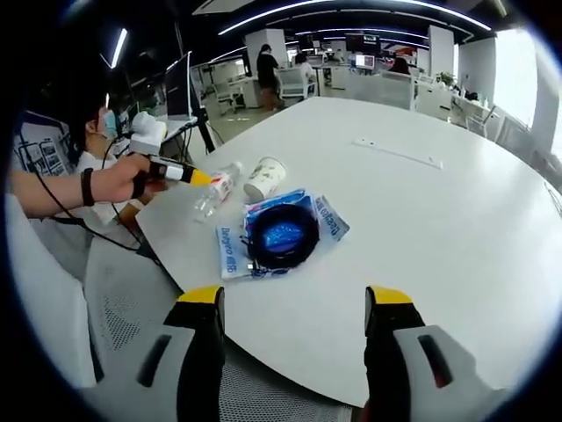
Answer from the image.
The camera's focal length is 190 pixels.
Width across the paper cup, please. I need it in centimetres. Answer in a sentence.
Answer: The paper cup is approximately 5.7cm in width.
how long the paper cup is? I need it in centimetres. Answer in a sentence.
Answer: At full length, the paper cup measures close to 9.6cm.
